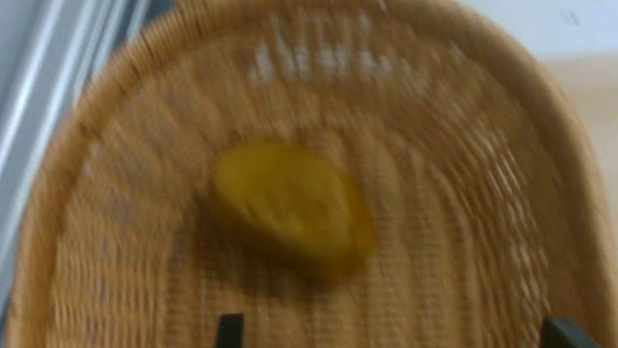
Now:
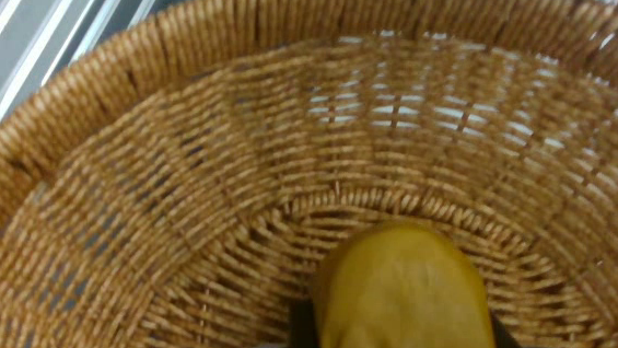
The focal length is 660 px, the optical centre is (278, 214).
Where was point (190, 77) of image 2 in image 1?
[168, 64]
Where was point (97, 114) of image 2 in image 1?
[119, 94]
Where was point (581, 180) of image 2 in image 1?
[408, 85]
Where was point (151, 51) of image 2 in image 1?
[143, 55]
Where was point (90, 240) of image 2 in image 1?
[128, 172]
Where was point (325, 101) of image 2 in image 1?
[250, 66]
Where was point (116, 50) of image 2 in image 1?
[123, 57]
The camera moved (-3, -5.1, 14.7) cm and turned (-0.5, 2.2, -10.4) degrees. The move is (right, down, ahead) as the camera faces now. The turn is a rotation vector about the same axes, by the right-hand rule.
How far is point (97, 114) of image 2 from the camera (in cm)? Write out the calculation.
Match in image 1: (119, 94)
Lens distortion: small
With the camera's turn undone = (119, 94) rotated by (0.5, -2.2, 10.4) degrees = (117, 58)
Shift in y = 58 − 114 = -56 px
Pixels from centre = 58 − 214 = -156 px
Depth = (focal length × move down − pixels from centre × move ahead) ÷ shift = (660 × (-5.1) − (-156) × 14.7) ÷ (-56) = (-3366 − (-2293.2)) ÷ (-56) = -1072.8 ÷ (-56) = 19.2 cm
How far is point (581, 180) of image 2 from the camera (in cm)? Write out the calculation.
Match in image 1: (408, 85)
Lens distortion: small
With the camera's turn undone = (408, 85) rotated by (0.5, -2.2, 10.4) degrees = (404, 103)
Shift in x = 404 − 581 = -177 px
Pixels from centre = 404 − 278 = 126 px
Depth = (focal length × move right − pixels from centre × move ahead) ÷ shift = (660 × (-3) − 126 × 14.7) ÷ (-177) = (-1980 − 1852.2) ÷ (-177) = -3832.2 ÷ (-177) = 21.7 cm
